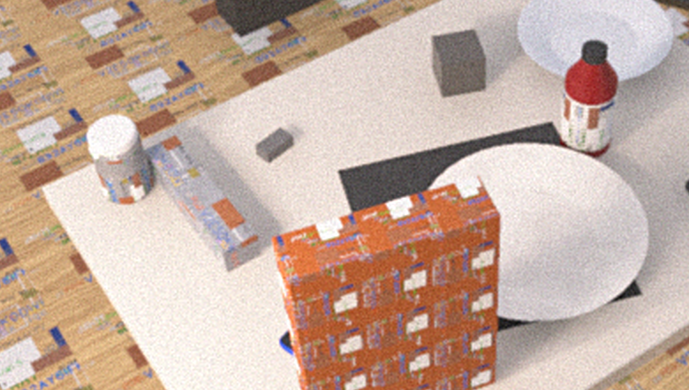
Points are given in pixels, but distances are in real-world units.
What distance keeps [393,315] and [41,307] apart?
1523mm

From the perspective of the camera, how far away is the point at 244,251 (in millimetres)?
1363

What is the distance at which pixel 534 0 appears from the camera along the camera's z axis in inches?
63.70

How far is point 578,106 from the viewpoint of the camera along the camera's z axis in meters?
1.385

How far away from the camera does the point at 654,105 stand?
149.9cm

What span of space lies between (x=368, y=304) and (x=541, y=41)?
63.8cm

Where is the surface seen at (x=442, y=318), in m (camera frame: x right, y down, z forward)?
(0.093, 0.117, 1.129)

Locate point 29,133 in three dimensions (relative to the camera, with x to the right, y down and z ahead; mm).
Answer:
(-734, -145, 2809)

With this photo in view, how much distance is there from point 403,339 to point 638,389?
122.4 centimetres

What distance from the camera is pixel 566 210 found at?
1.389m

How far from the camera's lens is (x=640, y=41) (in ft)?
5.158

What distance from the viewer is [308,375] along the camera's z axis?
3.687ft

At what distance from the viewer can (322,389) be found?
1.149 m
